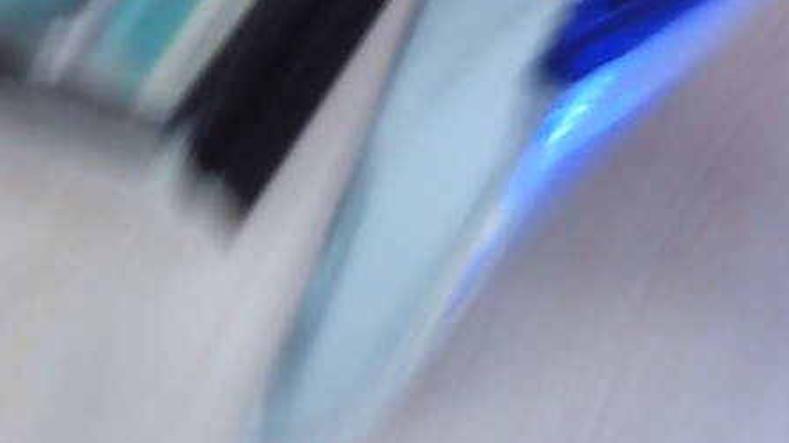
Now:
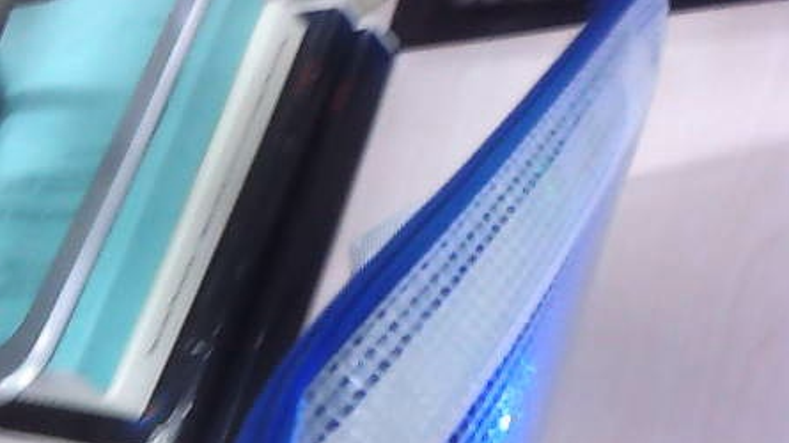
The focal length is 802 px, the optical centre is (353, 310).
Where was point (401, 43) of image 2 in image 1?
out of view
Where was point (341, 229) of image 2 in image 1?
[391, 4]
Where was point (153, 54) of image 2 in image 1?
out of view
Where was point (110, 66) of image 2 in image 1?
out of view
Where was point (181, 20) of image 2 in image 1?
out of view
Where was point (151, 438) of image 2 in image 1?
[175, 133]
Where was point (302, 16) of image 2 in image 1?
out of view
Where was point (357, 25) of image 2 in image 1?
out of view
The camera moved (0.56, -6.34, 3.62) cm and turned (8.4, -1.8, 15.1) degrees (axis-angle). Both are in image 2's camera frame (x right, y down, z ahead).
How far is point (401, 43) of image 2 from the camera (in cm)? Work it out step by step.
Match in image 1: out of view, so can't triangulate
Depth ≈ 50.2 cm
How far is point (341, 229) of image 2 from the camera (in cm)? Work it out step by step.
Match in image 1: (391, 4)
Lens distortion: small
Without the rotation = (391, 4) rotated by (-8.4, 1.8, -15.1) degrees = (351, 129)
Disparity in y = 129 − 229 = -100 px
Pixels from centre = 129 − 310 = -181 px
Depth = (focal length × move down − pixels from centre × move ahead) ÷ disparity = (802 × (-6.34) − (-181) × 3.62) ÷ (-100) = (-5084.68 − (-655.22)) ÷ (-100) = -4429.46 ÷ (-100) = 44.3 cm
